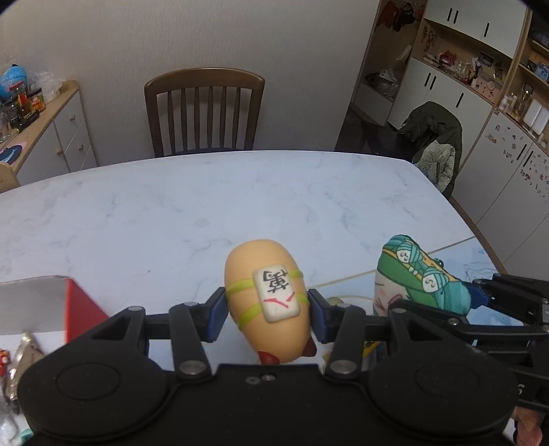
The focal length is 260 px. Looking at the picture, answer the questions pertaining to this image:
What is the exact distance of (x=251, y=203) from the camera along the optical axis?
394 millimetres

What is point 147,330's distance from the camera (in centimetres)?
8.6

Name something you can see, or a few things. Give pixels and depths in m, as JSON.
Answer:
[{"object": "orange egg-shaped toy", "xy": [266, 291], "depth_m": 0.130}, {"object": "white marble table", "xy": [171, 206], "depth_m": 0.367}, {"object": "red box", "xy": [79, 308], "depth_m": 0.160}, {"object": "pouch", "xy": [411, 278], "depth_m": 0.152}, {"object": "wooden chair", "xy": [206, 109], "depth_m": 0.917}]

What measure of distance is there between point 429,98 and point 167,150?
214.9cm

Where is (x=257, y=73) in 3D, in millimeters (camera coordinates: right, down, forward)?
(-51, -677, 927)

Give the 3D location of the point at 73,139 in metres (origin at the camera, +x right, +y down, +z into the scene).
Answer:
(-0.706, -0.340, 0.674)

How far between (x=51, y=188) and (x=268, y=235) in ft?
1.39

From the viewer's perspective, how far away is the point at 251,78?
80.9cm

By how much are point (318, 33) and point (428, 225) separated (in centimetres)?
93.6

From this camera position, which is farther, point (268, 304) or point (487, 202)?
point (487, 202)

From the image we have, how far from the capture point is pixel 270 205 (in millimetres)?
397

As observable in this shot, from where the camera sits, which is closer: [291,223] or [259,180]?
[291,223]

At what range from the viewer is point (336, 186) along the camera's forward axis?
1.497 ft

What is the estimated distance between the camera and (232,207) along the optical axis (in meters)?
0.38

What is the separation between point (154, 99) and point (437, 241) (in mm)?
946

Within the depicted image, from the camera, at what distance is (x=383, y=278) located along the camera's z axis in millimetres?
171

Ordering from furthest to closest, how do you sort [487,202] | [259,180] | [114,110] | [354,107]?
[354,107] > [487,202] > [114,110] > [259,180]

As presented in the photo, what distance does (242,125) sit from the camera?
999 millimetres
